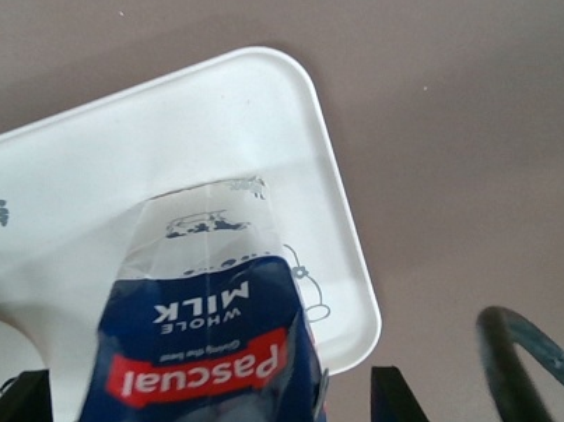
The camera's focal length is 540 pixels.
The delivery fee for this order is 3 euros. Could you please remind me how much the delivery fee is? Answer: The delivery fee is 3 euros.
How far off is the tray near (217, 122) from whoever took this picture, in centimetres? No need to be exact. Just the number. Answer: 30
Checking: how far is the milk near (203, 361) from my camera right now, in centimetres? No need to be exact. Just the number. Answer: 16
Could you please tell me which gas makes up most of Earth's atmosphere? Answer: Nitrogen.
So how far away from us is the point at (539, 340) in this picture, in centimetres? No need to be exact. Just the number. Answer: 38
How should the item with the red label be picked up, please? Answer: Gently, keeping it upright without squeezing.
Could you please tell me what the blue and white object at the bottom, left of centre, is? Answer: It is a package of Pascual whole milk.
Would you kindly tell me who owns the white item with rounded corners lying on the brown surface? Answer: I'm sorry, but the photo doesn't show who owns it.
